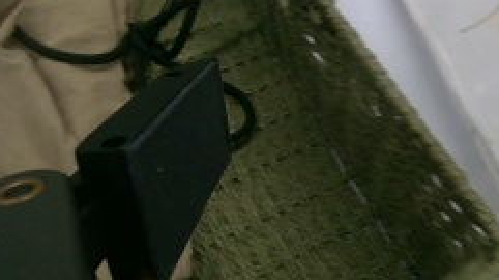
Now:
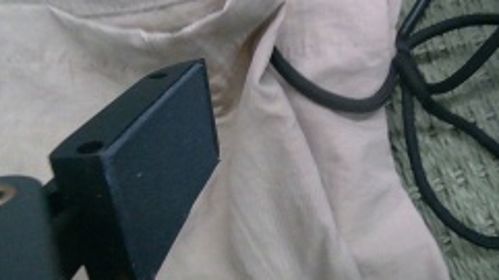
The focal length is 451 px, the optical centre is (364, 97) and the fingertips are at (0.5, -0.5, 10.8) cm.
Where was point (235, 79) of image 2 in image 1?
out of view
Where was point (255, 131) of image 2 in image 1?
[1, 78]
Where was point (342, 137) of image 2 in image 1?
[76, 79]
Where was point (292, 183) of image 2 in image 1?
[31, 105]
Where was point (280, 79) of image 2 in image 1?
[27, 50]
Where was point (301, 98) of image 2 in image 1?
[45, 59]
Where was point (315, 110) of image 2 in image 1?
[55, 65]
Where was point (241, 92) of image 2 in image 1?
out of view
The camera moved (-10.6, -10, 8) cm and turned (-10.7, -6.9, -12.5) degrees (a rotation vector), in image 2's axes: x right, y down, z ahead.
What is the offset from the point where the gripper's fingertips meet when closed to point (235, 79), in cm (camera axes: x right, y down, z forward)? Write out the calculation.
Same point in image 1: out of view, so can't triangulate
Depth by eye ≈ 16.0 cm
Right of the camera = (x - centre x) × depth / focal length = (235 - 364) × 16.0 / 451 = -4.6 cm
Down from the camera = (y - centre y) × depth / focal length = (79 - 97) × 16.0 / 451 = -0.6 cm
Offset = (right, down, depth) - fingertips = (-4.6, -0.6, 16.0) - (0.5, -0.5, 10.8) = (-5.1, -0.1, 5.2) cm
Would closing now pinch that exact spot? no
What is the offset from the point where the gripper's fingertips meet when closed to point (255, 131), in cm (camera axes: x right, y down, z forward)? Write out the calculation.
Same point in image 1: (1, 78)
Lens distortion: small
With the camera's turn undone = (1, 78) rotated by (10.7, 6.9, 12.5) degrees = (91, -72)
Shift in y = -72 - 131 = -203 px
Pixels from centre = -72 - 97 = -169 px
Depth = (focal length × move down - pixels from centre × move ahead) / shift = (451 × (-10) - (-169) × 8) / (-203) = (-4510 - (-1352)) / (-203) = -3158 / (-203) = 15.6 cm
Right of the camera = (x - centre x) × depth / focal length = (255 - 364) × 15.6 / 451 = -3.8 cm
Down from the camera = (y - centre y) × depth / focal length = (131 - 97) × 15.6 / 451 = 1.2 cm
Offset = (right, down, depth) - fingertips = (-3.8, 1.2, 15.6) - (0.5, -0.5, 10.8) = (-4.3, 1.7, 4.8) cm
Would closing now pinch that exact spot? no
